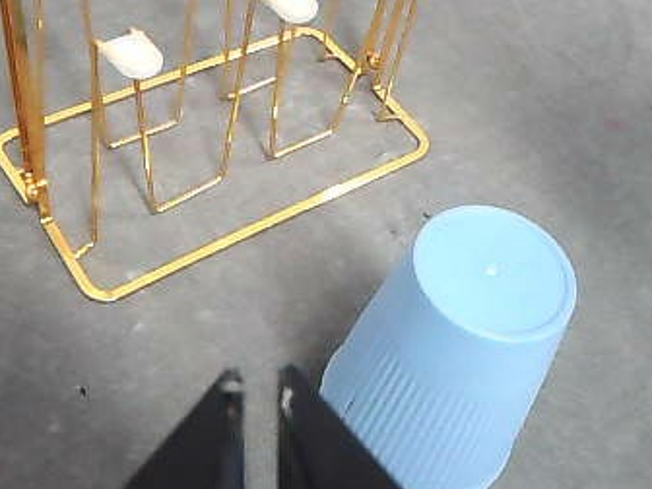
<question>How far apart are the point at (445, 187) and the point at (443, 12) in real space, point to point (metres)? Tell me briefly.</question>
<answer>Around 0.161 m, point to point.</answer>
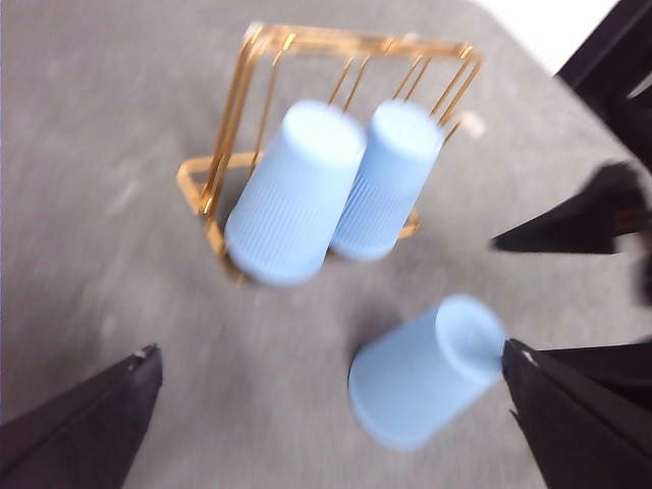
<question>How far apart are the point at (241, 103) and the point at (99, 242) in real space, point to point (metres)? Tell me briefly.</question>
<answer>Around 0.156 m, point to point.</answer>
